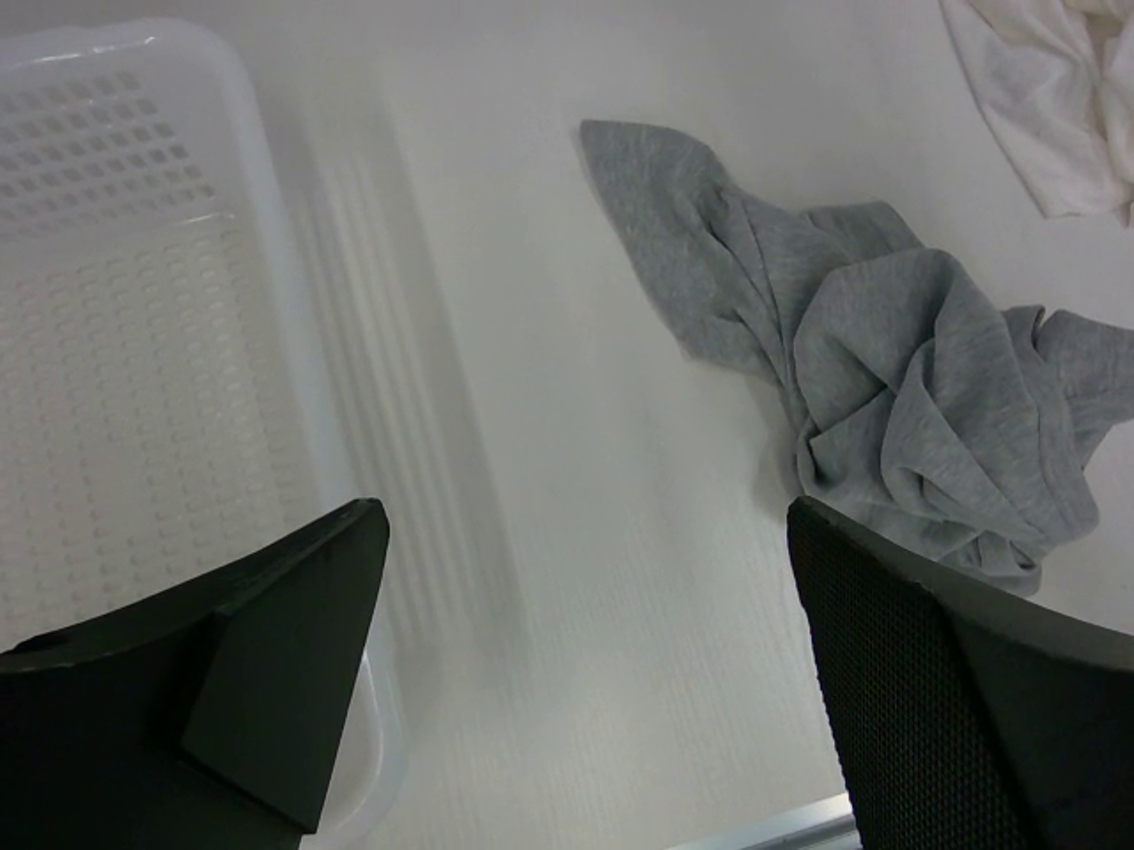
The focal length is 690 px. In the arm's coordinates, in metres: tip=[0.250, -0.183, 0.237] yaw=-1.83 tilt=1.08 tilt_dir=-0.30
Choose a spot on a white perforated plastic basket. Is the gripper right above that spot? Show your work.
White perforated plastic basket: at (170, 441)
Going straight down, the gripper lands at: (554, 551)
Gap right in the image ~ -0.203 m
Gap up in the image ~ 0.057 m
Image right, in the arm's axes = (cos(yaw), sin(yaw)) = (cos(-1.83), sin(-1.83)) = (-0.256, -0.967)
Image up, in the arm's axes = (-sin(yaw), cos(yaw)) = (0.967, -0.256)
Move = gap right * image right + gap up * image up = -0.203 * (-0.256, -0.967) + 0.057 * (0.967, -0.256) = (0.107, 0.182) m
Target = tip + move = (0.250, -0.183) + (0.107, 0.182) = (0.357, -0.001) m
Distance to move = sqrt(0.107**2 + 0.182**2) = 0.211 m
Lined up (within 0.02 m)? 0.211 >= 0.02, so no
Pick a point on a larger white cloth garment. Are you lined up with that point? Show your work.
Larger white cloth garment: at (1049, 62)
Going straight down, the gripper lands at: (554, 551)
Gap right in the image ~ 0.289 m
Gap up in the image ~ 0.282 m
Image right, in the arm's axes = (cos(yaw), sin(yaw)) = (cos(-1.83), sin(-1.83)) = (-0.256, -0.967)
Image up, in the arm's axes = (-sin(yaw), cos(yaw)) = (0.967, -0.256)
Move = gap right * image right + gap up * image up = 0.289 * (-0.256, -0.967) + 0.282 * (0.967, -0.256) = (0.199, -0.352) m
Target = tip + move = (0.250, -0.183) + (0.199, -0.352) = (0.449, -0.535) m
Distance to move = sqrt(0.199**2 + (-0.352)**2) = 0.404 m
Lined up (within 0.02 m)? 0.404 >= 0.02, so no
